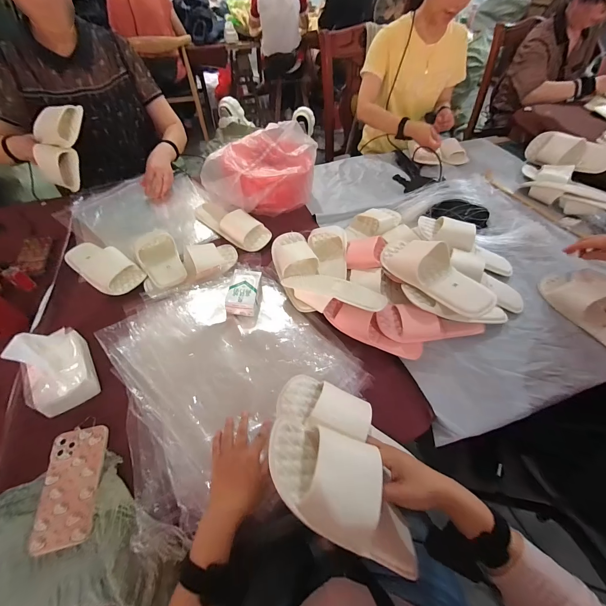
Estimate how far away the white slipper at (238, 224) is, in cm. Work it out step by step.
Edges: (202, 203), (266, 246)
Physical size across the view ~ 22.0 cm
Apparent size = sqrt((266 - 202)**2 + (246 - 203)**2) = 77 px
Focal length ~ 290 px
Depth = focal length * physical size / apparent size = 290 * 22.0 / 77 = 82.9 cm
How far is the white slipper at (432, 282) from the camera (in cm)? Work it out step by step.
Edges: (389, 244), (495, 307)
Physical size across the view ~ 27.1 cm
Apparent size = sqrt((495 - 389)**2 + (307 - 244)**2) = 123 px
Depth = focal length * physical size / apparent size = 290 * 27.1 / 123 = 63.9 cm
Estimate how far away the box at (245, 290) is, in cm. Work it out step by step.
Edges: (246, 270), (239, 316)
Physical size across the view ~ 10.7 cm
Apparent size = sqrt((246 - 239)**2 + (316 - 270)**2) = 47 px
Depth = focal length * physical size / apparent size = 290 * 10.7 / 47 = 66.0 cm
